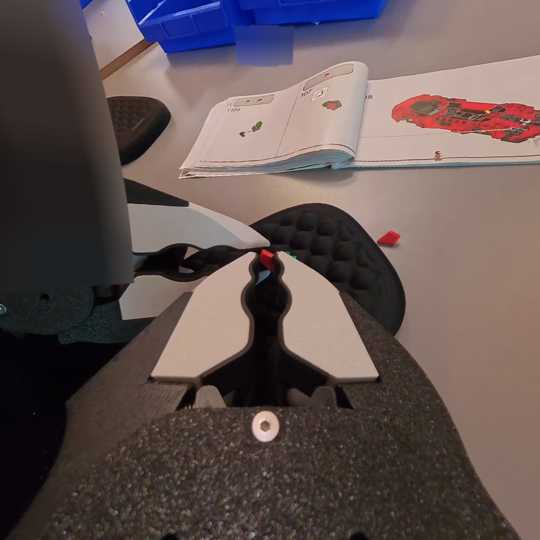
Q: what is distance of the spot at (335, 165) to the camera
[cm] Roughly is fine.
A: Somewhere near 21 cm.
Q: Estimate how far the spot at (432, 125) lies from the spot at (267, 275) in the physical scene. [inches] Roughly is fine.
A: roughly 8 in
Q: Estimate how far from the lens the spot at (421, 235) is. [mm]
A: Estimated at 163 mm.
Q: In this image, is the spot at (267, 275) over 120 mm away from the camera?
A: yes
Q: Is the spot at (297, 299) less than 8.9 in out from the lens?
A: yes
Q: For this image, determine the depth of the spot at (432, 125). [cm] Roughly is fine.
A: That's 20 cm.
